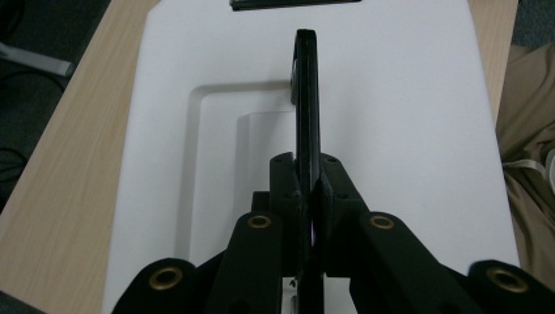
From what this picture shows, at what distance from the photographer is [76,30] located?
135.5 cm

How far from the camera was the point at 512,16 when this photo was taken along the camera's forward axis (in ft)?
1.208

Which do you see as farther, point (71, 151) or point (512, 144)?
point (512, 144)

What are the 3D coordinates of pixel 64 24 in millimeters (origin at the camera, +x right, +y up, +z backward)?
(-1040, 651, -1376)

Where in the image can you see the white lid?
(393,118)

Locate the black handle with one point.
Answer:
[305,98]

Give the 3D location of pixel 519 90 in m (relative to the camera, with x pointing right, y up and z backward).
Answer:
(0.366, 0.101, -0.428)

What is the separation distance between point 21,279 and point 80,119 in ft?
0.754

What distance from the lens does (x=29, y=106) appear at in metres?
1.308

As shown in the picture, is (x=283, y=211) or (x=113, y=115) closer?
(x=283, y=211)

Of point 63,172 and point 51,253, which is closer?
point 51,253

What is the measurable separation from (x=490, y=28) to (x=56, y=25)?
176.0cm

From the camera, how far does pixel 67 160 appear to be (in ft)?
1.350

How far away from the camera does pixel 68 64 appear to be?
4.119 feet

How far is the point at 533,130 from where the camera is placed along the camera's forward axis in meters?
0.429

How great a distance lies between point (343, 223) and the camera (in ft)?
0.255

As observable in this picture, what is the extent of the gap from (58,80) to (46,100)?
10.5 centimetres

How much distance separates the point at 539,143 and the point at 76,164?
68.5 centimetres

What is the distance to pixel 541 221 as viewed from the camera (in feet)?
1.256
